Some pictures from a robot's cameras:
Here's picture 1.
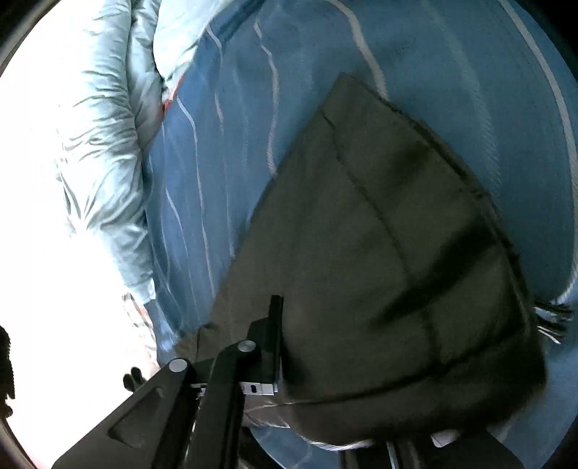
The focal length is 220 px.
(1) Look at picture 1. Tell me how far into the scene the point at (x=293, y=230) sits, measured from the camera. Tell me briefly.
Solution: It's about 11.0 centimetres away.
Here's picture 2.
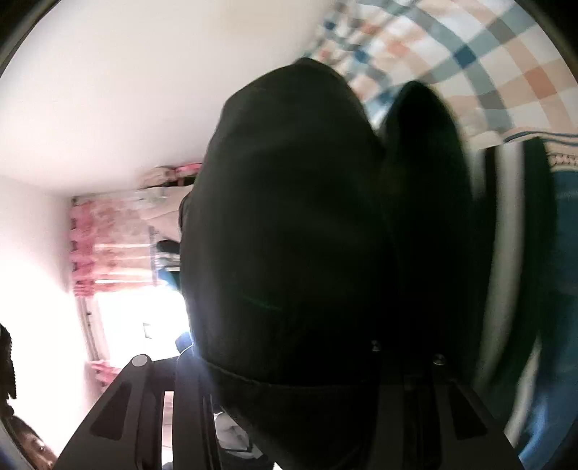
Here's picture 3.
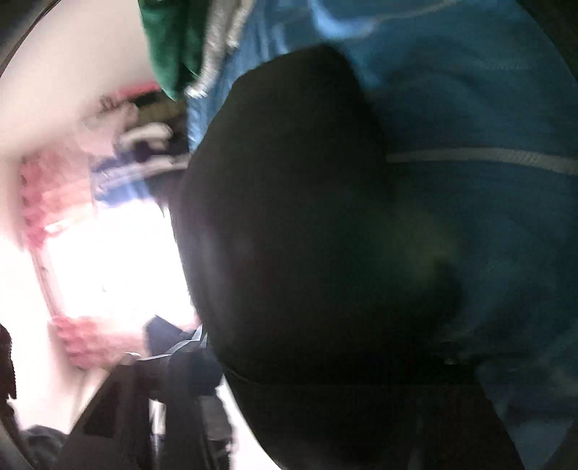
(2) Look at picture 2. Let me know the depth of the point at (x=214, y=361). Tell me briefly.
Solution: It's 7.8 centimetres away.
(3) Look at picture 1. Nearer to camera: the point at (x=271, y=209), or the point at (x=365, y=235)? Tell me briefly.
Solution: The point at (x=365, y=235) is closer to the camera.
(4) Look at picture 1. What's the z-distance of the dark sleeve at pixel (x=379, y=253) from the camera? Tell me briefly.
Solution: Maybe 7.7 centimetres.
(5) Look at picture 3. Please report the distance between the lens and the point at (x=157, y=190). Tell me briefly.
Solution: It's 118.1 centimetres away.
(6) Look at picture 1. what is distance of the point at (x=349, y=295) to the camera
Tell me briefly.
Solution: Depth: 8.5 centimetres.
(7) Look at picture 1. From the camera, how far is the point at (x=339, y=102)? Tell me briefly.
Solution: Roughly 8.7 centimetres.
